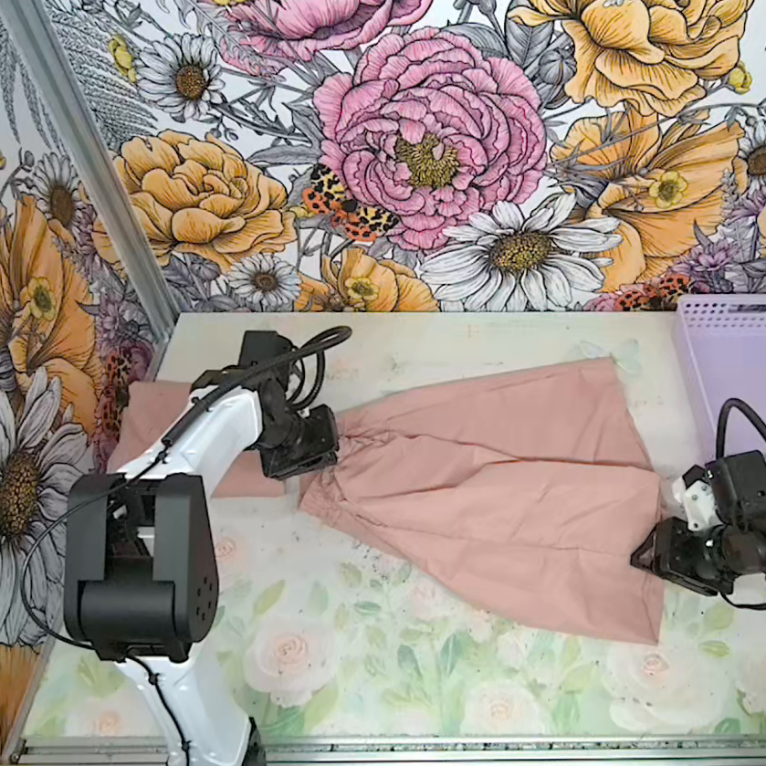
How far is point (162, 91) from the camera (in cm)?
95.4
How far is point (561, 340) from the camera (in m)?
1.22
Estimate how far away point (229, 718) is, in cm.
64.5
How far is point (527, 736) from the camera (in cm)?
81.0
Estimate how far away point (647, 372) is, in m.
1.19
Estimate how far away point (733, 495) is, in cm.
74.4
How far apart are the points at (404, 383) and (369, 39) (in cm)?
51.3
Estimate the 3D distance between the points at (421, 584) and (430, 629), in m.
0.06
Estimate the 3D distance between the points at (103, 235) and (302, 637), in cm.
68.6
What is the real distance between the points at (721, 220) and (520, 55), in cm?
43.1
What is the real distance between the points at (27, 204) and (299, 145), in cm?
36.1
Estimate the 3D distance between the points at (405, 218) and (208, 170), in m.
0.30
